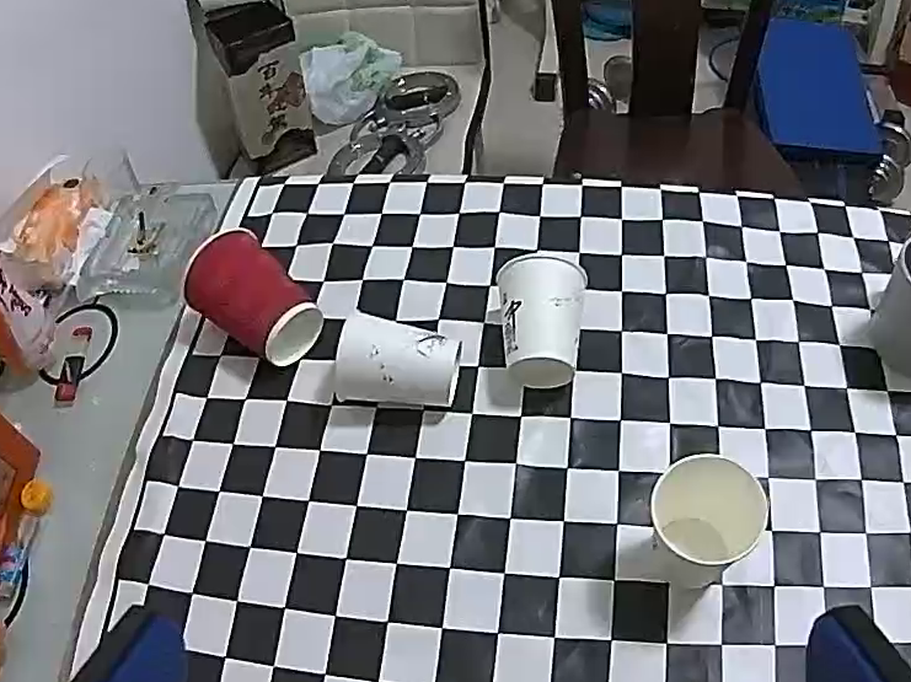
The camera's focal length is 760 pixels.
Input: If my eyes are on the red cup at pixel column 236, row 286 and I'm where the camera is, should I glance left or right to spot the white cup at pixel column 544, row 286?
Output: Right
Input: Which side of the red cup at pixel column 236, row 286 would I tap, left or right as seen in the image, to move it closer to the white cup at pixel column 544, row 286?
Output: Left
